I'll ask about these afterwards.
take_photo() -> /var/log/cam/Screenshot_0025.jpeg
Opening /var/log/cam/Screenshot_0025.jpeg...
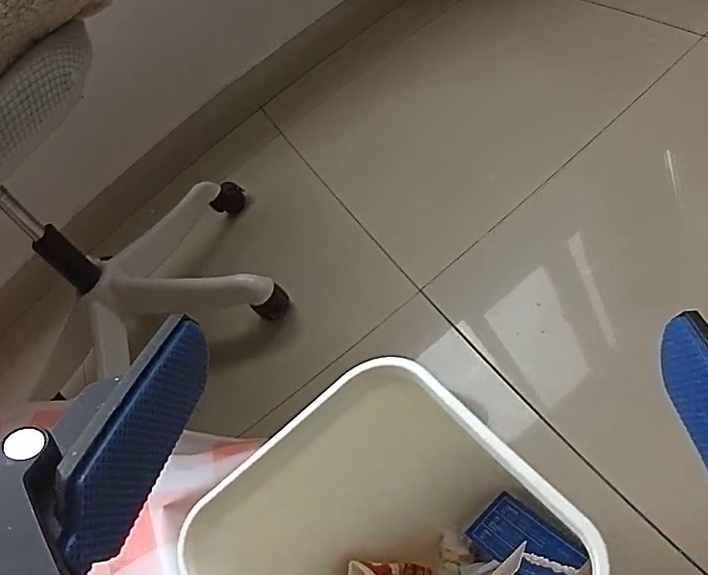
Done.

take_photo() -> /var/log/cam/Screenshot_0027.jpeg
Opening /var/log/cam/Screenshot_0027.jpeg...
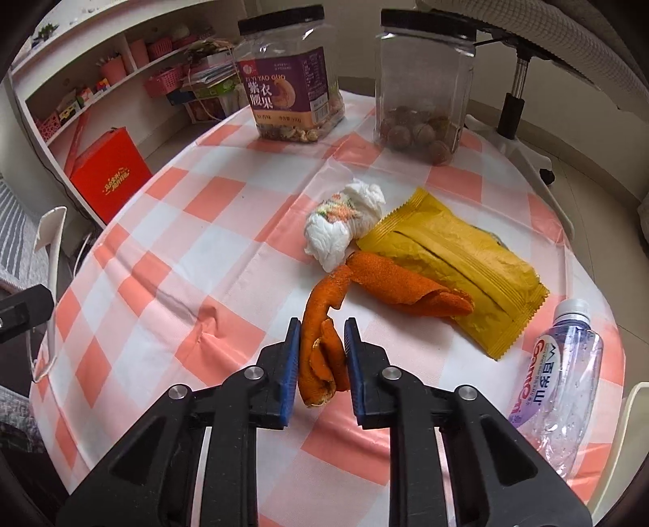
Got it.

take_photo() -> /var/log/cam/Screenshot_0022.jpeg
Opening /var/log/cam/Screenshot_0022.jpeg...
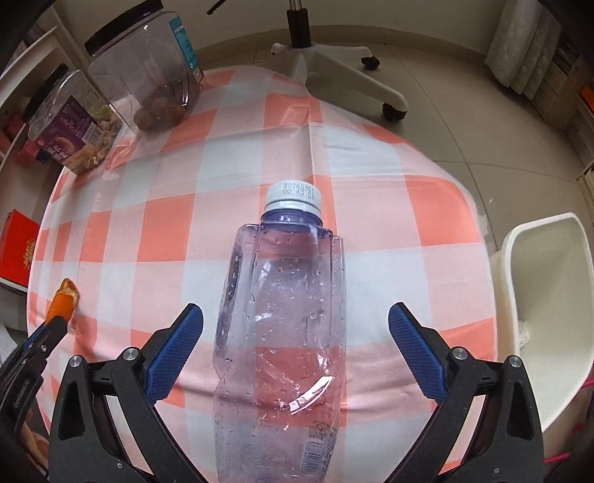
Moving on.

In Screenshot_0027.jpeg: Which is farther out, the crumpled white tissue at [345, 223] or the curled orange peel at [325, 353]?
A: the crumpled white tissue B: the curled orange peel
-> A
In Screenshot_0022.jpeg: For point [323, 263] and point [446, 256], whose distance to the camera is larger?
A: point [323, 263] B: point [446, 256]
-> B
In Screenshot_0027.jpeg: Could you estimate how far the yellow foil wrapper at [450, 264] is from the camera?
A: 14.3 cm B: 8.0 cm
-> A
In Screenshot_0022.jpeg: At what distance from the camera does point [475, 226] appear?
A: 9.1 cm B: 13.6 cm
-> B
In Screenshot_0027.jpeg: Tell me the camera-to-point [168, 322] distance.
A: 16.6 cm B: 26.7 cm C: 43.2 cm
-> A
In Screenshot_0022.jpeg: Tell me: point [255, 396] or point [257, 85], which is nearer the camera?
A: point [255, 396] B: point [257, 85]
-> A
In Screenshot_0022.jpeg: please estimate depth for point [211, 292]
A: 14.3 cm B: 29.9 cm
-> A
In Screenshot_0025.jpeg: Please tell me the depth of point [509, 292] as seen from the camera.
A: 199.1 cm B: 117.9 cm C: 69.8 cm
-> C
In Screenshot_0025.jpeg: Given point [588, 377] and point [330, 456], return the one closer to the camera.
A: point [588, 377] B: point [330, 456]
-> B
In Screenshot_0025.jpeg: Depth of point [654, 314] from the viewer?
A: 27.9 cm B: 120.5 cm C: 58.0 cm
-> C
